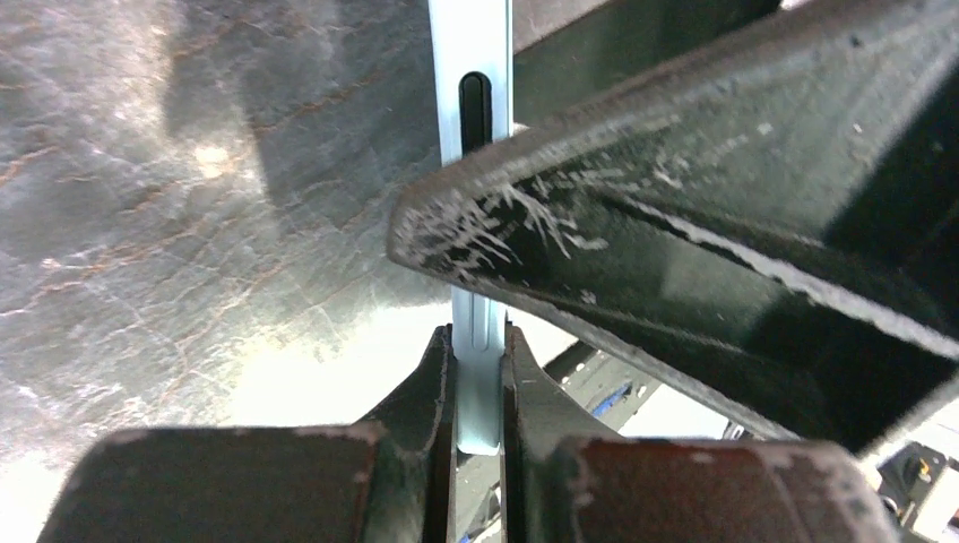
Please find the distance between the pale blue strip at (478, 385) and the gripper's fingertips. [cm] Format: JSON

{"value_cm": 5.4}

